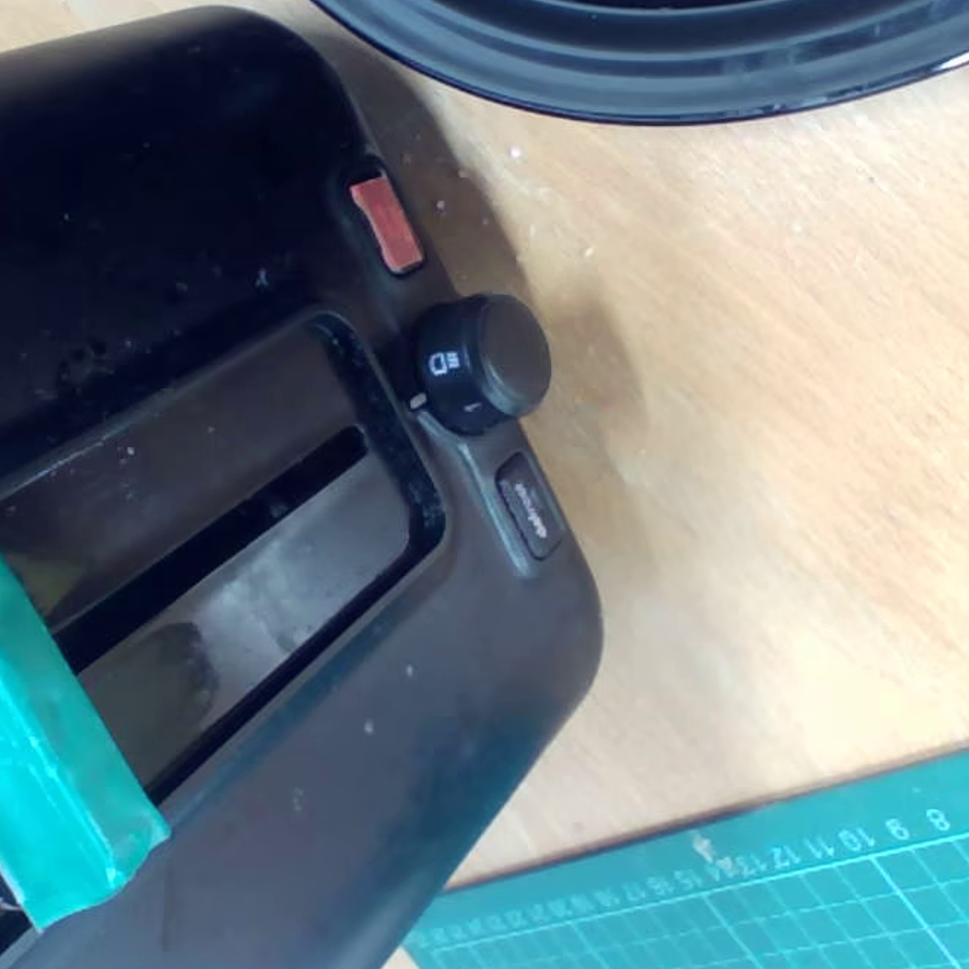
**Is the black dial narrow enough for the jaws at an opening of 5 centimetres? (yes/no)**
yes

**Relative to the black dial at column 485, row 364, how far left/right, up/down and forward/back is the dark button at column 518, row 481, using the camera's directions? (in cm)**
right: 1 centimetre, down: 3 centimetres, forward: 3 centimetres

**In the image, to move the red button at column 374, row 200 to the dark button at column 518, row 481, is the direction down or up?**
down

